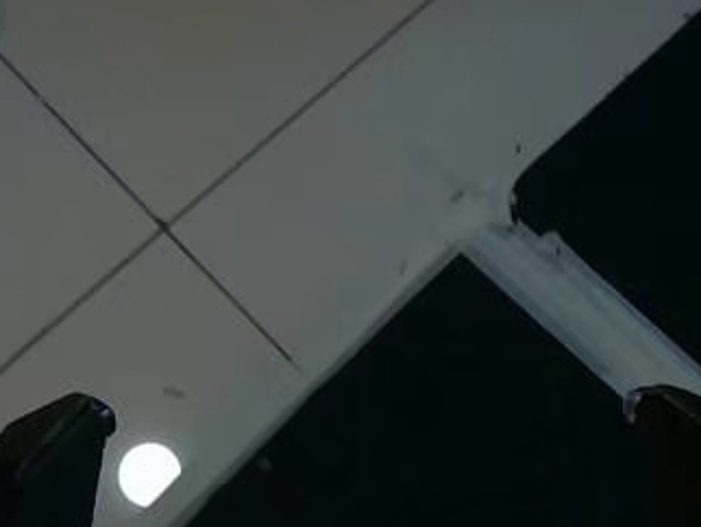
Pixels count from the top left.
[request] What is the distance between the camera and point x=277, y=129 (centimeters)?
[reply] 76.5 centimeters
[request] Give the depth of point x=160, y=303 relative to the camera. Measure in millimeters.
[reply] 707 millimeters
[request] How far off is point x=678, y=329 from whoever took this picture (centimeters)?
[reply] 72.5 centimeters
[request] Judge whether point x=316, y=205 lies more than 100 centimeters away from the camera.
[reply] no
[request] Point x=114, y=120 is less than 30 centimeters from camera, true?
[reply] no
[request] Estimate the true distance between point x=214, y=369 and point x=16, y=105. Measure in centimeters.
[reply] 29.4 centimeters
